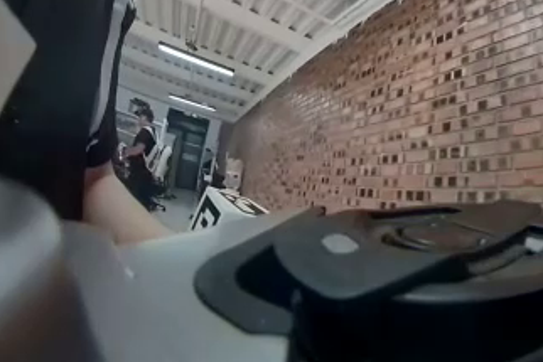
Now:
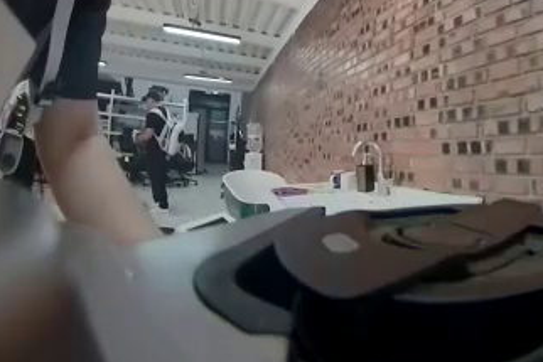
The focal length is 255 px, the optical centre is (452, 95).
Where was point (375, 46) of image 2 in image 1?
[387, 112]
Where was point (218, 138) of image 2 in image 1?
[190, 164]
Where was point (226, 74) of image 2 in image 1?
[210, 101]
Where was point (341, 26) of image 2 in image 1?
[348, 82]
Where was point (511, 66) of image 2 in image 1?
[536, 157]
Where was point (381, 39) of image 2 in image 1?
[396, 107]
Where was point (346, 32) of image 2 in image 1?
[354, 90]
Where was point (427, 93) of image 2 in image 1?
[446, 171]
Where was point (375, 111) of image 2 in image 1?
[383, 179]
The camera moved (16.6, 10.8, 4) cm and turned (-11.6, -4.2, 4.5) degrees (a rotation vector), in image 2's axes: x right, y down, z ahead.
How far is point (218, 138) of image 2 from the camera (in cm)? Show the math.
In image 1: (190, 164)
Lens distortion: too large to triangulate
Depth by eye ≈ 358.7 cm
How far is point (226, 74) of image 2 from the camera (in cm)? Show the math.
In image 1: (210, 101)
Lens distortion: too large to triangulate
Depth by eye ≈ 366.6 cm
